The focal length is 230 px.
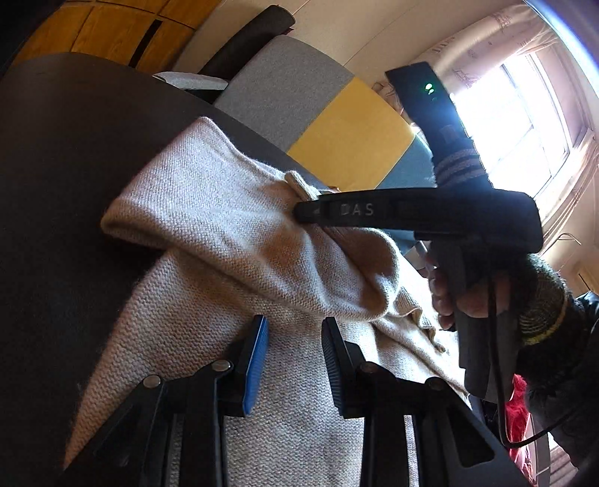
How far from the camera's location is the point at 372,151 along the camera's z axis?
860 millimetres

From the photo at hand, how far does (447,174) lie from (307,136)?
854 mm

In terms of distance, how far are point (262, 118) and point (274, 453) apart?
973 millimetres

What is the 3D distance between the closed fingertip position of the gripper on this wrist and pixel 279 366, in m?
0.029

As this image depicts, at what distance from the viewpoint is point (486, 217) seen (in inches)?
3.49

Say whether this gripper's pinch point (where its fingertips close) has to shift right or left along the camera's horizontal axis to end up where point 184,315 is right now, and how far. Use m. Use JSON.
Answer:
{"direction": "left", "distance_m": 0.053}

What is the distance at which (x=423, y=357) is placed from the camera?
0.207 metres

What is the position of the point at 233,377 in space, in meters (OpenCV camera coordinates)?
(-0.023, 0.045, 0.077)

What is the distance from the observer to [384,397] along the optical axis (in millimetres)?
62

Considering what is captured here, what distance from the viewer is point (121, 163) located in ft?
0.425

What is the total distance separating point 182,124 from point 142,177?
16.5cm

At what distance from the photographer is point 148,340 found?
0.082 meters

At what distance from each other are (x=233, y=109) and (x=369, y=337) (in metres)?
0.945

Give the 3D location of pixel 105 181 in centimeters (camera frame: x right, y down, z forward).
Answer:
(-13.1, -5.3, 11.2)

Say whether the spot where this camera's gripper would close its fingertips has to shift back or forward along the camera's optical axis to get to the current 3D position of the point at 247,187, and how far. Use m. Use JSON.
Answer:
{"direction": "forward", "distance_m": 0.053}

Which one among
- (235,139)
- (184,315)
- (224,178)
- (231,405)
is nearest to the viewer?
(231,405)

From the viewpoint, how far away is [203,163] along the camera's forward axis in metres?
0.162

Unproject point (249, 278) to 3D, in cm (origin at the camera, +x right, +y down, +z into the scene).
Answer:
(-2.6, 1.2, 13.0)

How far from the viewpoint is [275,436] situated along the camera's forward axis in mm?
88

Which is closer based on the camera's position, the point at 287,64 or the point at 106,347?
the point at 106,347

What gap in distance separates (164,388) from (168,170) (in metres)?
0.131

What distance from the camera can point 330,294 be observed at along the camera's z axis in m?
0.160

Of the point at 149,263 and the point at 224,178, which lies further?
the point at 224,178

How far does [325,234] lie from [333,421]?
0.142 meters

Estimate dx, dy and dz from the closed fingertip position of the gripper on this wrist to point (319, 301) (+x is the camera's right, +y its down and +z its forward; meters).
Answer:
(0.016, -0.006, 0.019)

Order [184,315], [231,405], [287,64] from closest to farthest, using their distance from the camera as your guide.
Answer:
[231,405], [184,315], [287,64]

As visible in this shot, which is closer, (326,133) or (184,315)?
(184,315)
